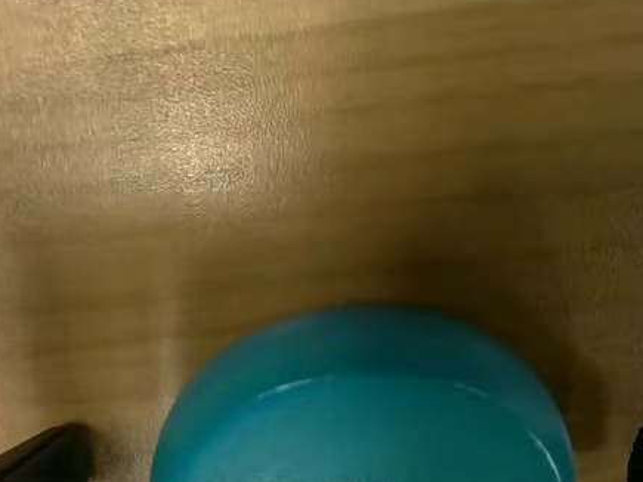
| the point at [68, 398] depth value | 93 mm |
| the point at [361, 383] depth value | 72 mm |
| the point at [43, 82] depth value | 78 mm |
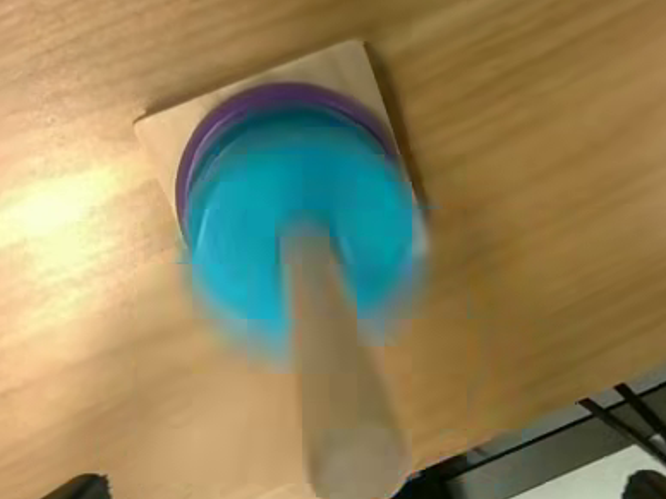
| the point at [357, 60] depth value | 239 mm |
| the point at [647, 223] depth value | 289 mm |
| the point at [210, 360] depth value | 284 mm |
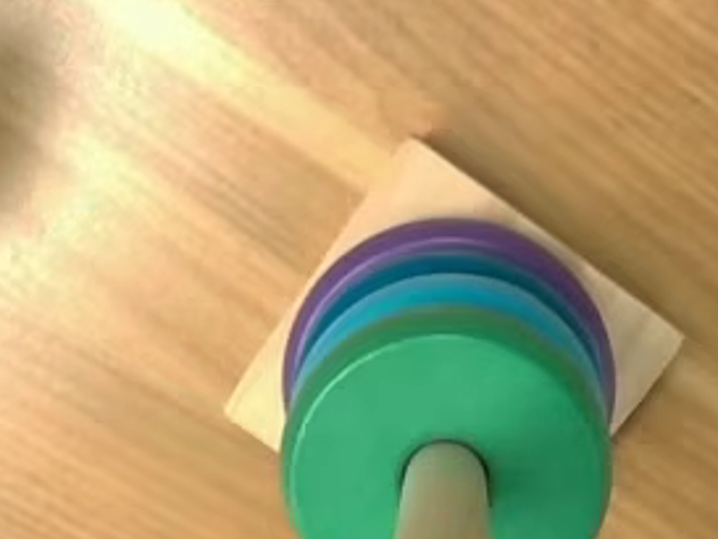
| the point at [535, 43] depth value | 257 mm |
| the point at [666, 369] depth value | 266 mm |
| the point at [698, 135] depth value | 257 mm |
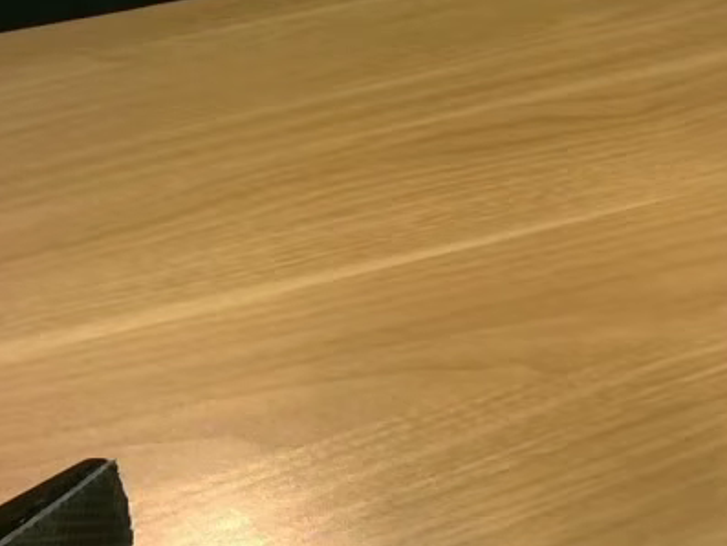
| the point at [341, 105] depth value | 423 mm |
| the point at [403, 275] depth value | 310 mm |
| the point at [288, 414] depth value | 268 mm |
